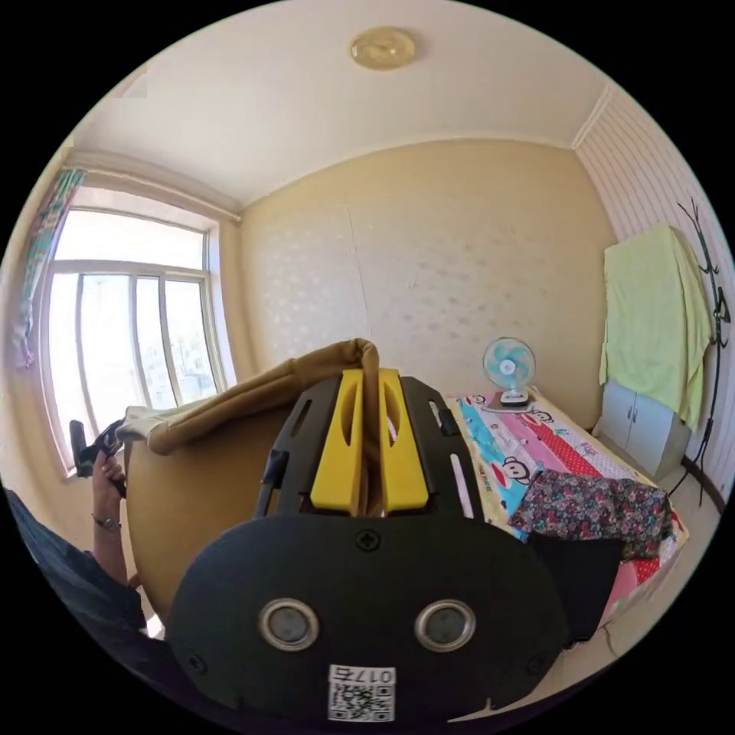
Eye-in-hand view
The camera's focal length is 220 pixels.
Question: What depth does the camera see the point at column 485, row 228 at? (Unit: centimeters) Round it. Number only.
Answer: 119

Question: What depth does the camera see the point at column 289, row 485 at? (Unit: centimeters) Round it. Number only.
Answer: 6

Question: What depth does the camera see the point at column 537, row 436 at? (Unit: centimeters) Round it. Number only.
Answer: 81

